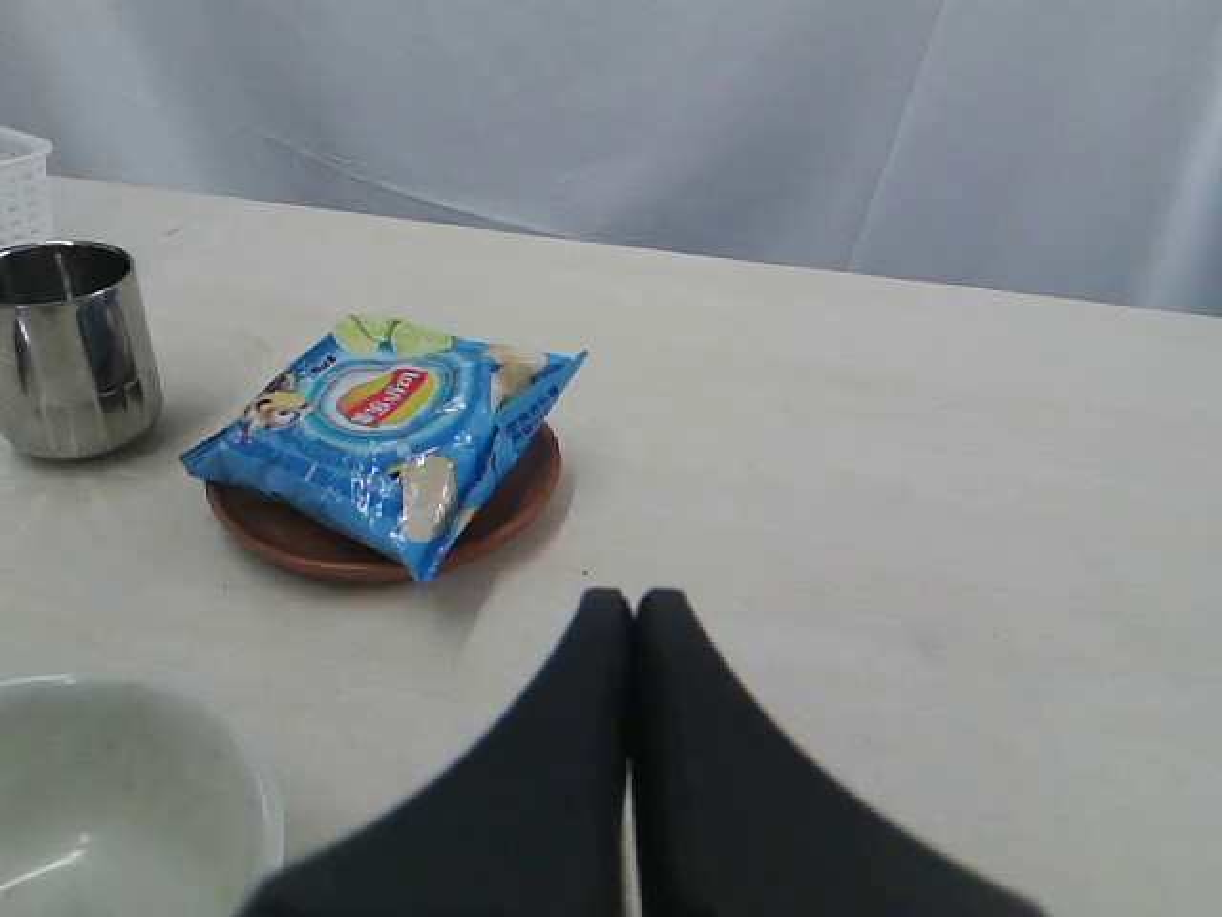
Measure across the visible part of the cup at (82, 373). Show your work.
Physical size ≈ 10.4 cm
Opposite edges: (82, 241), (82, 459)
Size in the image = 459 - 241 = 218 px
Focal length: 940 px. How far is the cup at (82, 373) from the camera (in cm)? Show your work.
Distance = focal length × physical size / size in the image = 940 × 10.4 / 218 = 44.8 cm
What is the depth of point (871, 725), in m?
0.347
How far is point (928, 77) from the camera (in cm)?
82.1
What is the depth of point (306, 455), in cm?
38.1
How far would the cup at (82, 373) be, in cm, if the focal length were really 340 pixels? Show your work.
Distance = focal length × physical size / size in the image = 340 × 10.4 / 218 = 16.2 cm
